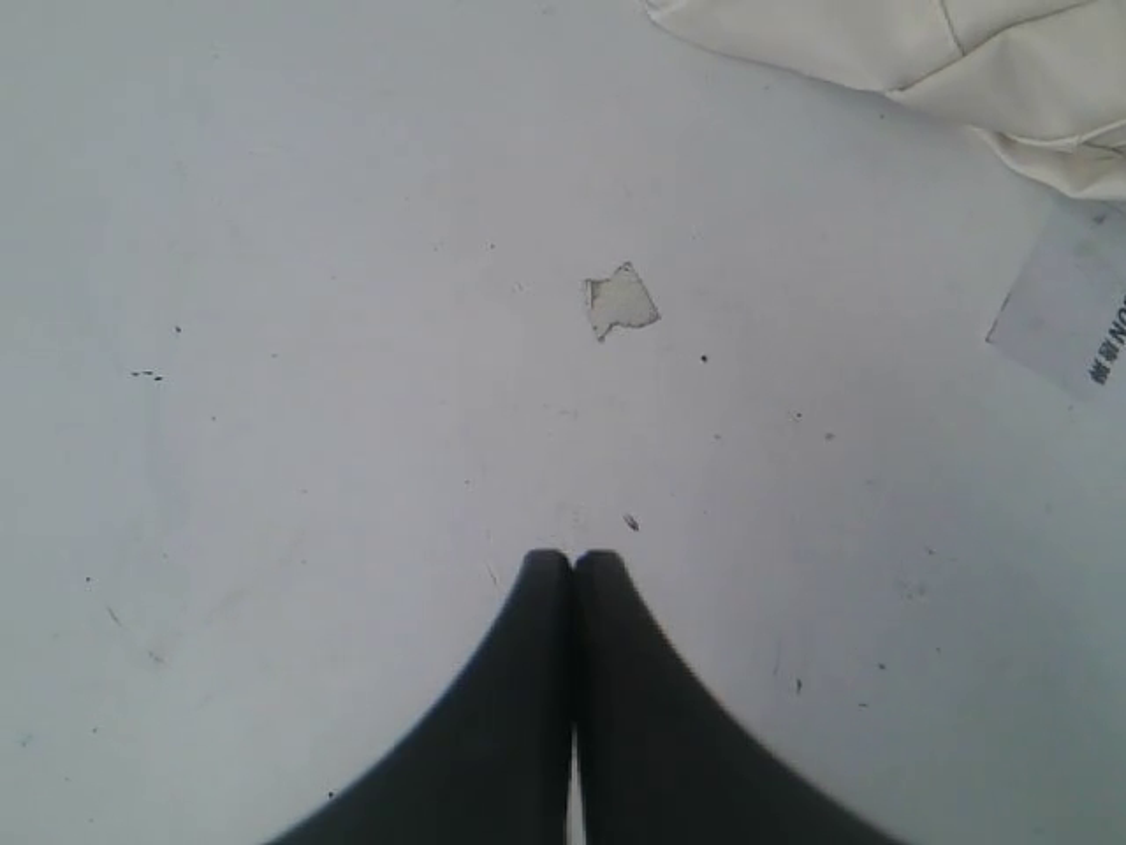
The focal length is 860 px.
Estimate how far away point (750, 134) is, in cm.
28.2
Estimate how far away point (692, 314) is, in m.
0.26
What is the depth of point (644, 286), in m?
0.26
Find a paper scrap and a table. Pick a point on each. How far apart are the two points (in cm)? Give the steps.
Paper scrap: pixel (620, 305), depth ≈ 26.0 cm
Table: pixel (266, 352), depth ≈ 25.3 cm
Gap in the image plane ≈ 10.5 cm
Depth gap = 26.0 - 25.3 = 0.7 cm
Total distance = √(gap in the image plane² + depth gap²) = √(10.5² + 0.7²) = 10.5 cm
